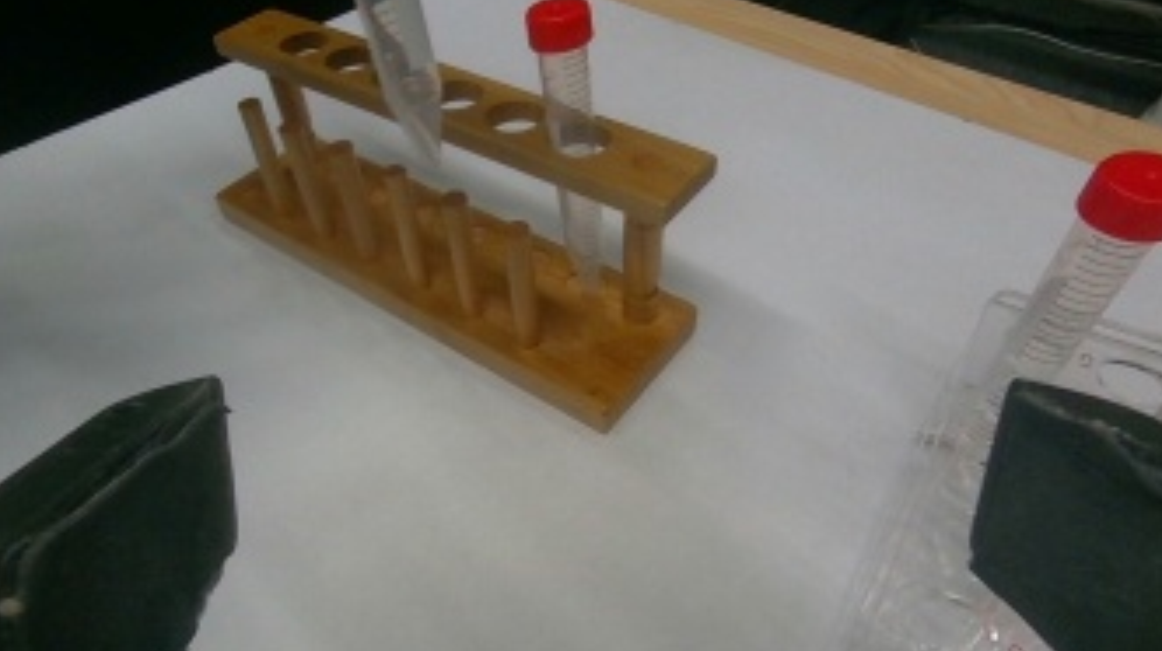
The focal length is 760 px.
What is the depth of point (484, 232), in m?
0.348
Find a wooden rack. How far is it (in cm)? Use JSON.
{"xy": [533, 316], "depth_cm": 28.8}
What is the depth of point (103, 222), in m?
0.404
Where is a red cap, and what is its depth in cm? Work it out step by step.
Pixel: (1139, 197)
Endpoints: (1120, 236), (1161, 155)
Apparent size = √((1161 − 1120)² + (236 − 155)²) = 91 px
Actual size ≈ 2.1 cm
Depth = focal length × actual size ÷ apparent size = 760 × 2.1 ÷ 91 = 17.5 cm
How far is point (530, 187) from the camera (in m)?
0.400
